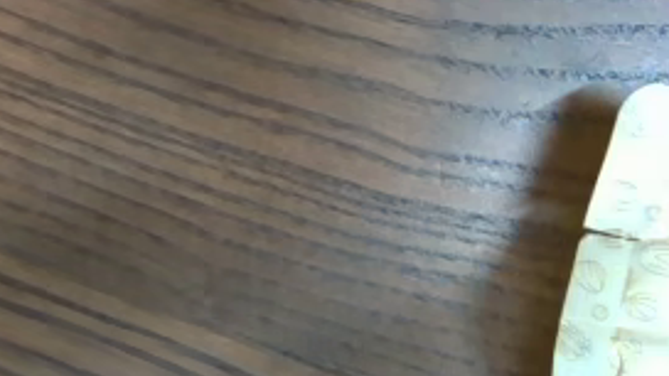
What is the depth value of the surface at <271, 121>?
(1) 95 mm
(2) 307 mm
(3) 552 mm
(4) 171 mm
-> (4)
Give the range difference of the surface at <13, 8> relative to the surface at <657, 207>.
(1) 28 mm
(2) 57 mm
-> (1)
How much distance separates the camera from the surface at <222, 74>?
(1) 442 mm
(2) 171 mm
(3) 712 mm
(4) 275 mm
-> (2)
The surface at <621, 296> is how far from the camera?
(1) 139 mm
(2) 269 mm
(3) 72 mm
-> (1)
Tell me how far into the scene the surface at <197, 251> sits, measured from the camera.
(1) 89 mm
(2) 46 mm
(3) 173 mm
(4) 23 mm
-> (3)
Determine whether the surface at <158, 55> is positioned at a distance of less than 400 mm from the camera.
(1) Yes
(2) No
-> (1)
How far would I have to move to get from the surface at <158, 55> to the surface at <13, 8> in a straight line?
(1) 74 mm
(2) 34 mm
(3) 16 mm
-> (2)
